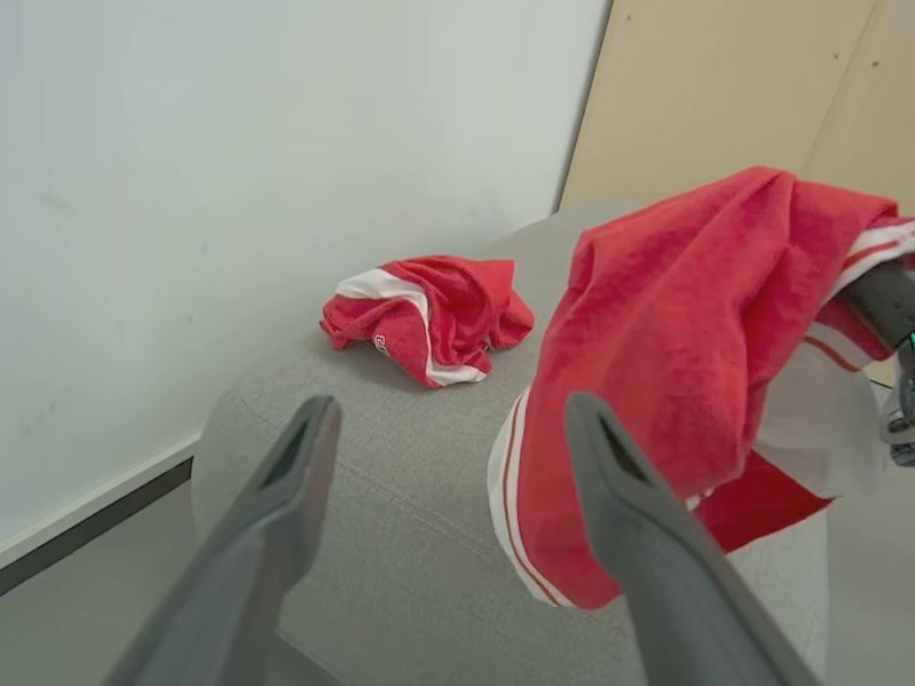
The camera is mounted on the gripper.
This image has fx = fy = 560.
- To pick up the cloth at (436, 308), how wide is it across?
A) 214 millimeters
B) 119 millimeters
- B) 119 millimeters
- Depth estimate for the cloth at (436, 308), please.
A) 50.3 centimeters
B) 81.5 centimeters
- A) 50.3 centimeters
